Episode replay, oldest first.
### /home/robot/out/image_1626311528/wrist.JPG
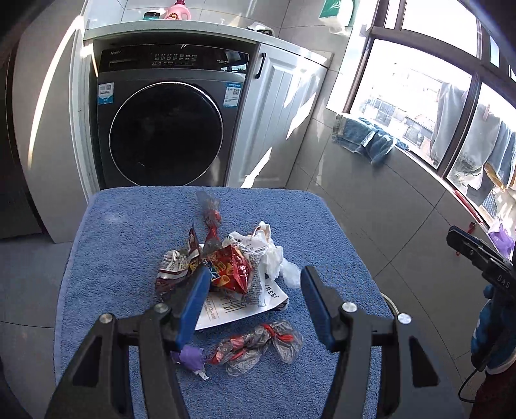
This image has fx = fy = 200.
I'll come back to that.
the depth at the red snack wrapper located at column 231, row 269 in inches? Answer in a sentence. The distance from the camera to the red snack wrapper located at column 231, row 269 comes out to 8.7 inches.
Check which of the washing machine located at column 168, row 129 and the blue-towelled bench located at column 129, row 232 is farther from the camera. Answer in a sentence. Of the washing machine located at column 168, row 129 and the blue-towelled bench located at column 129, row 232, the one farther from the camera is the washing machine.
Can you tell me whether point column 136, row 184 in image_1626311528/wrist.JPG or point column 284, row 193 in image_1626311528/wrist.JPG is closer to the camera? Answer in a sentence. Of point column 284, row 193 in image_1626311528/wrist.JPG and point column 136, row 184 in image_1626311528/wrist.JPG, the one nearer the lens is point column 284, row 193 in image_1626311528/wrist.JPG.
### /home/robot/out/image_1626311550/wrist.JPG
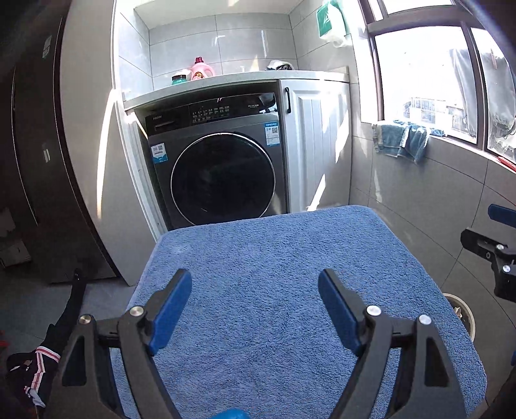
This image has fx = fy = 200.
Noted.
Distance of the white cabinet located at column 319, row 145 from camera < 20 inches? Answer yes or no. No.
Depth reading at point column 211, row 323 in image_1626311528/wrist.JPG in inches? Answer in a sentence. From the lens, point column 211, row 323 in image_1626311528/wrist.JPG is about 8.2 inches away.
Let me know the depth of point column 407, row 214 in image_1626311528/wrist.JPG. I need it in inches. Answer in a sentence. The estimated depth of point column 407, row 214 in image_1626311528/wrist.JPG from the camera is 23.1 inches.
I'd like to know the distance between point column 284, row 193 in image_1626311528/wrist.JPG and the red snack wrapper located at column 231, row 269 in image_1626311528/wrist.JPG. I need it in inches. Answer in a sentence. Going straight from point column 284, row 193 in image_1626311528/wrist.JPG to the red snack wrapper located at column 231, row 269 in image_1626311528/wrist.JPG covers 13.1 inches.
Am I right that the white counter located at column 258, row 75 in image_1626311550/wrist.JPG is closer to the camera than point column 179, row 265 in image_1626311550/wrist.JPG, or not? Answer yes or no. No.
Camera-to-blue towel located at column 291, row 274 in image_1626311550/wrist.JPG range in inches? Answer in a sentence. The blue towel located at column 291, row 274 in image_1626311550/wrist.JPG appears at a camera distance of 13.6 inches.
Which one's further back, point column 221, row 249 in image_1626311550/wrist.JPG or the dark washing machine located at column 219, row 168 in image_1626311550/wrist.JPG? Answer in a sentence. Of point column 221, row 249 in image_1626311550/wrist.JPG and the dark washing machine located at column 219, row 168 in image_1626311550/wrist.JPG, the one sitting further away is the dark washing machine located at column 219, row 168 in image_1626311550/wrist.JPG.
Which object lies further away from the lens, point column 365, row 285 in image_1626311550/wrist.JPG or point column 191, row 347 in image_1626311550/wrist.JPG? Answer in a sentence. Depth comparison of point column 365, row 285 in image_1626311550/wrist.JPG and point column 191, row 347 in image_1626311550/wrist.JPG: the farther is point column 365, row 285 in image_1626311550/wrist.JPG.
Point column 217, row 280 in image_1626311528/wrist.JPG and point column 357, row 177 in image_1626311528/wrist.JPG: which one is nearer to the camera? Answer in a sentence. Of the two, point column 217, row 280 in image_1626311528/wrist.JPG and point column 357, row 177 in image_1626311528/wrist.JPG, the one nearest the camera is point column 217, row 280 in image_1626311528/wrist.JPG.
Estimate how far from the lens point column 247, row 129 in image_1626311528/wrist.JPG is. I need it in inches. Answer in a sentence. The distance between the lens and point column 247, row 129 in image_1626311528/wrist.JPG is 34.2 inches.
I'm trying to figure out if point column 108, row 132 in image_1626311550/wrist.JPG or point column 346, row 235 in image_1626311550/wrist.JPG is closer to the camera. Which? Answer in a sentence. Of point column 108, row 132 in image_1626311550/wrist.JPG and point column 346, row 235 in image_1626311550/wrist.JPG, the shallower in depth is point column 346, row 235 in image_1626311550/wrist.JPG.
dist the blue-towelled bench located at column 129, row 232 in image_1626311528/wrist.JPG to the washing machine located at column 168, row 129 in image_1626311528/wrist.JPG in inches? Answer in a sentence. Between the blue-towelled bench located at column 129, row 232 in image_1626311528/wrist.JPG and the washing machine located at column 168, row 129 in image_1626311528/wrist.JPG, the distance is 20.6 inches.
